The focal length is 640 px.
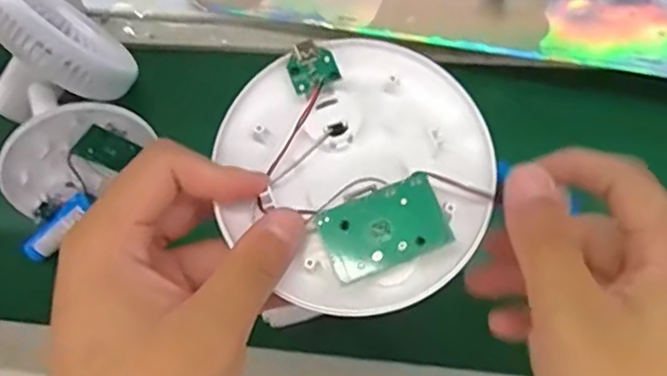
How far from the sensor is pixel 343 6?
630 mm

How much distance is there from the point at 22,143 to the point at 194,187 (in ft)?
0.858

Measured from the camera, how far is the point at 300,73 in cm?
25.9

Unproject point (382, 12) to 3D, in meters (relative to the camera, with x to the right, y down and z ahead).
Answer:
(0.047, -0.170, 0.619)

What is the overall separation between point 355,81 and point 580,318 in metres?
0.124

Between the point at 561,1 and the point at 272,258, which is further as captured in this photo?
the point at 561,1

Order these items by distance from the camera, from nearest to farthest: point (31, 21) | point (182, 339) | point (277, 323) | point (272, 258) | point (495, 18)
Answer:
point (182, 339)
point (272, 258)
point (277, 323)
point (31, 21)
point (495, 18)

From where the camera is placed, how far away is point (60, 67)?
0.512m

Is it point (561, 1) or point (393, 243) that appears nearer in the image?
point (393, 243)

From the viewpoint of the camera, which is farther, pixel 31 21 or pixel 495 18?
pixel 495 18

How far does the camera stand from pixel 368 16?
618 mm

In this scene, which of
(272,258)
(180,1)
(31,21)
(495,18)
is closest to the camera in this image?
(272,258)

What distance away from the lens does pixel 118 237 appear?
0.216 metres

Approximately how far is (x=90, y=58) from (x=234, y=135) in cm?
32.1

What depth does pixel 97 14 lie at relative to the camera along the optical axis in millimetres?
659

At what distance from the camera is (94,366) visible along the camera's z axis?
20.7 cm

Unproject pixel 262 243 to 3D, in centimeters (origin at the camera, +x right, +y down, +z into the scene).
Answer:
(-2.6, 2.0, 23.3)

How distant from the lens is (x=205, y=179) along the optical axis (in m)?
0.231

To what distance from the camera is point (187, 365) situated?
206 mm

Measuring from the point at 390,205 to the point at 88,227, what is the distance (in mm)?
107

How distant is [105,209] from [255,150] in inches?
2.65

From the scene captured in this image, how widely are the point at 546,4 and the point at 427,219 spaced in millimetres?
453

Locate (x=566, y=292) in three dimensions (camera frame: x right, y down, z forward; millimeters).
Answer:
(77, 35, 211)
